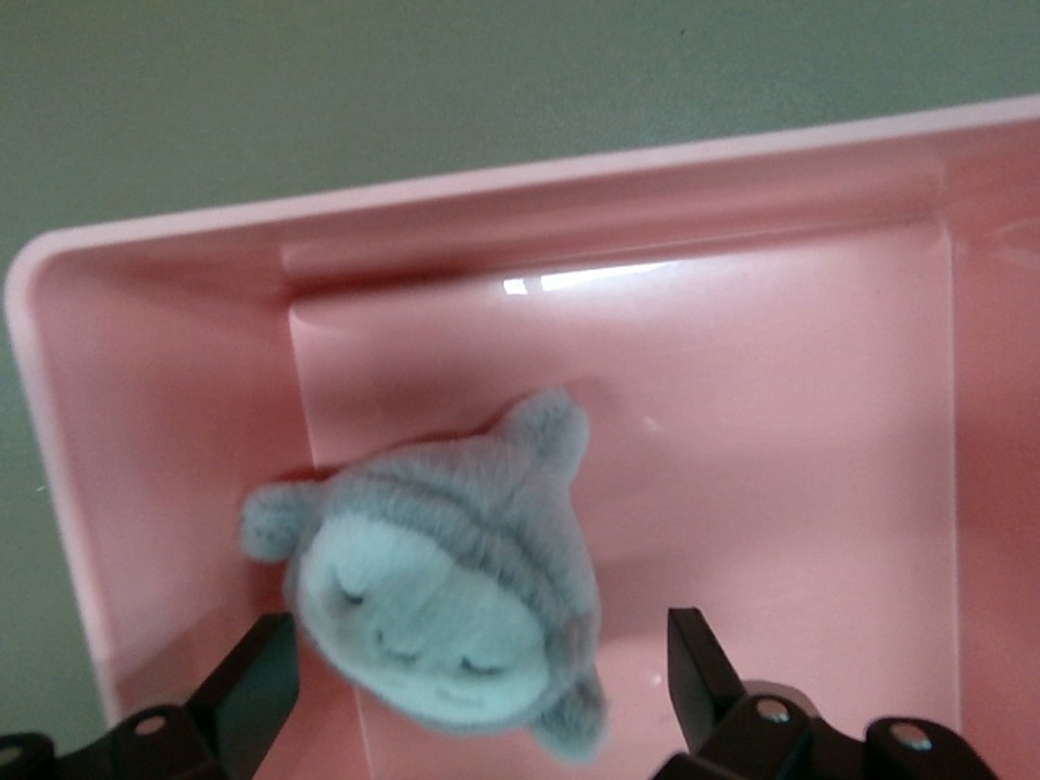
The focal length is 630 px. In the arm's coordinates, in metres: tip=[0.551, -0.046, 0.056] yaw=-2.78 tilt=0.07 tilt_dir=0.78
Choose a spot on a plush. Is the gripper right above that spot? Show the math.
Plush: at (441, 603)
Spot straight below the gripper: (482, 621)
Offset right in the image ≈ -0.008 m
Offset up in the image ≈ 0.014 m
Image right, in the arm's axes = (cos(yaw), sin(yaw)) = (cos(-2.78), sin(-2.78)) = (-0.935, -0.354)
Image up, in the arm's axes = (-sin(yaw), cos(yaw)) = (0.354, -0.935)
Move = offset right * image right + offset up * image up = -0.008 * (-0.935, -0.354) + 0.014 * (0.354, -0.935) = (0.012, -0.010) m
New position = tip + move = (0.551, -0.046) + (0.012, -0.010) = (0.563, -0.056) m
Distance to move = sqrt(0.012^2 + (-0.010)^2) = 0.016 m
Lined up (within 0.02 m)? 0.016 < 0.02, so yes
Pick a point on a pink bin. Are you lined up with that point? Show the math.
Pink bin: at (489, 181)
Spot straight below the gripper: (482, 621)
Offset right in the image ≈ 0.008 m
Offset up in the image ≈ 0.104 m
Image right, in the arm's axes = (cos(yaw), sin(yaw)) = (cos(-2.78), sin(-2.78)) = (-0.935, -0.354)
Image up, in the arm's axes = (-sin(yaw), cos(yaw)) = (0.354, -0.935)
Move = offset right * image right + offset up * image up = 0.008 * (-0.935, -0.354) + 0.104 * (0.354, -0.935) = (0.029, -0.100) m
New position = tip + move = (0.551, -0.046) + (0.029, -0.100) = (0.580, -0.146) m
Distance to move = sqrt(0.029^2 + (-0.100)^2) = 0.104 m
Lined up (within 0.02 m)? 0.104 >= 0.02, so no
